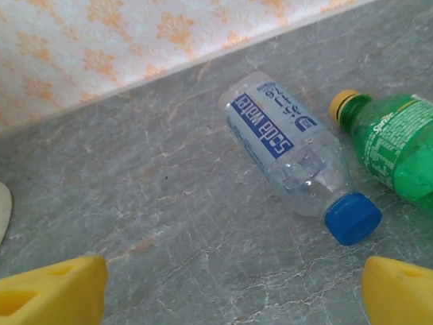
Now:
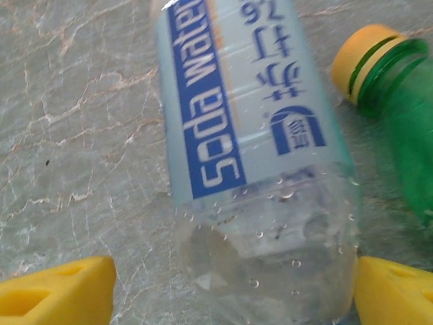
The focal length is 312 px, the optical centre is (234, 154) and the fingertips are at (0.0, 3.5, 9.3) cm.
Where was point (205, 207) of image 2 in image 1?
[281, 159]
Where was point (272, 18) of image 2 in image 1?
[279, 93]
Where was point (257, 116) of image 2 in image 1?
[288, 124]
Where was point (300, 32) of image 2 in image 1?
[291, 96]
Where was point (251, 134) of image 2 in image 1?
[289, 130]
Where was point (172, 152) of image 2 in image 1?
[257, 149]
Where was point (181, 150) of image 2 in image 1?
[262, 146]
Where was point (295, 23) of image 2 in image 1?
[288, 93]
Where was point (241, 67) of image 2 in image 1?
[275, 111]
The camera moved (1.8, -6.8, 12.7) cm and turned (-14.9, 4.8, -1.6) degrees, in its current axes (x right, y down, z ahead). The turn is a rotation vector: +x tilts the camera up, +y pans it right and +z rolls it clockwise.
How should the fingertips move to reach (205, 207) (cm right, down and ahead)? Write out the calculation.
Same point in image 1: (281, 159)
Lens distortion: small
Corrected for the turn = (281, 159) rotated by (14.9, -4.8, 1.6) degrees = (256, 78)
Parallax in y = 78 − 207 = -129 px
Pixels from centre = 78 − 154 = -76 px
Depth = (focal length × move down − pixels from centre × move ahead) ÷ parallax = (312 × (-6.8) − (-76) × 12.7) ÷ (-129) = (-2121.6 − (-965.2)) ÷ (-129) = -1156.4 ÷ (-129) = 9.0 cm
Right of the camera = (x − centre x) × depth ÷ focal length = (205 − 234) × 9.0 ÷ 312 = -0.8 cm
Down from the camera = (y − centre y) × depth ÷ focal length = (207 − 154) × 9.0 ÷ 312 = 1.5 cm
From the fingertips = (right, down, depth) − fingertips = (-0.8, 1.5, 9.0) − (0.0, 3.5, 9.3) = (-0.8, -2.0, -0.3) cm
Between the fingers? no
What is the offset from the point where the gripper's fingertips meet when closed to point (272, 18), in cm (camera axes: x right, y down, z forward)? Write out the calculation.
Same point in image 1: (279, 93)
Lens distortion: too large to triangulate
Depth ≈ 10.1 cm
Right of the camera = (x − centre x) × depth ÷ focal length = (272 − 234) × 10.1 ÷ 312 = 1.2 cm
Down from the camera = (y − centre y) × depth ÷ focal length = (18 − 154) × 10.1 ÷ 312 = -4.4 cm
From the fingertips = (right, down, depth) − fingertips = (1.2, -4.4, 10.1) − (0.0, 3.5, 9.3) = (1.2, -7.9, 0.8) cm
Between the fingers? no
